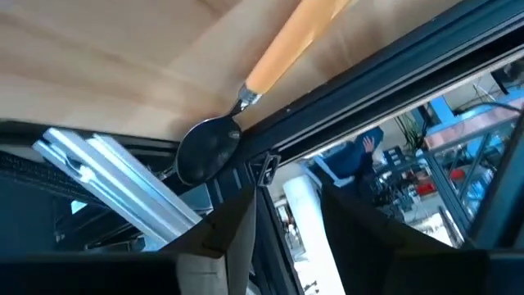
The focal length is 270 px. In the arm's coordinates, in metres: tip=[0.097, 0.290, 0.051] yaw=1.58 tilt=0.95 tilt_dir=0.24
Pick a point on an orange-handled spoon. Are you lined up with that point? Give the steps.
Orange-handled spoon: pixel (282, 56)
Where the gripper would land if it went straight down: (242, 59)
Gap right in the image: about 0.016 m
Gap up in the image: about 0.008 m
Image right, in the arm's axes = (cos(yaw), sin(yaw)) = (cos(1.58), sin(1.58)) = (-0.009, 1.000)
Image up, in the arm's axes = (-sin(yaw), cos(yaw)) = (-1.000, -0.009)
Move = gap right * image right + gap up * image up = 0.016 * (-0.009, 1.000) + 0.008 * (-1.000, -0.009) = (-0.008, 0.016) m
New position = tip + move = (0.097, 0.290) + (-0.008, 0.016) = (0.089, 0.306) m
Length of the move = sqrt((-0.008)^2 + 0.016^2) = 0.018 m
Lined up (within 0.02 m)? 0.018 < 0.02, so yes
